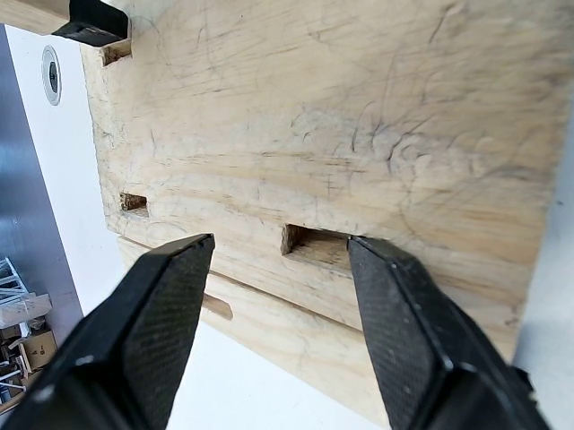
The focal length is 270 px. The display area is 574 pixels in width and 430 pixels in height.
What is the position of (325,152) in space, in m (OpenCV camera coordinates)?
(0.013, -0.026, 0.093)

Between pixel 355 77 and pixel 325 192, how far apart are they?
0.04m

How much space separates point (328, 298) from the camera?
106mm

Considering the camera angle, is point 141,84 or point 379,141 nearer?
point 379,141

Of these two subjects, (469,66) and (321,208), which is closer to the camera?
(469,66)

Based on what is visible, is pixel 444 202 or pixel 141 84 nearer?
pixel 444 202

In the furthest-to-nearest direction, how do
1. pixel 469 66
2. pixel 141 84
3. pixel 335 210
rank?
pixel 141 84
pixel 335 210
pixel 469 66

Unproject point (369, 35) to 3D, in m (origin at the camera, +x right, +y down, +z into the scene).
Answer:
(0.024, -0.056, 0.079)

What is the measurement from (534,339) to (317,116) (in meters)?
0.10

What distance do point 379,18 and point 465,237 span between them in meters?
0.07

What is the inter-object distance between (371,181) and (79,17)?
0.17m

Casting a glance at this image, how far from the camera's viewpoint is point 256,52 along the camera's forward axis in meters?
0.10

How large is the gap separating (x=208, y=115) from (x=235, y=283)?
0.263 ft

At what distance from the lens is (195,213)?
14.1cm

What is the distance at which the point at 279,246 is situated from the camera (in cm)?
11.5

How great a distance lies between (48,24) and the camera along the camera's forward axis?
135mm

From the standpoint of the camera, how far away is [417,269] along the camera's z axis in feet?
0.22

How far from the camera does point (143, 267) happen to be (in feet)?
0.22

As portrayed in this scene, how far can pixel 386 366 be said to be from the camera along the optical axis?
0.07 metres

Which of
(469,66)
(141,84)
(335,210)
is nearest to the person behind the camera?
(469,66)

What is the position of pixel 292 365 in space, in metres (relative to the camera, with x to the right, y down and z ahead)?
(0.003, 0.063, 0.125)

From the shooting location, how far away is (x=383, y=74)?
0.257 feet

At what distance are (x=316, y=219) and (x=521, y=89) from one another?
6.5 cm
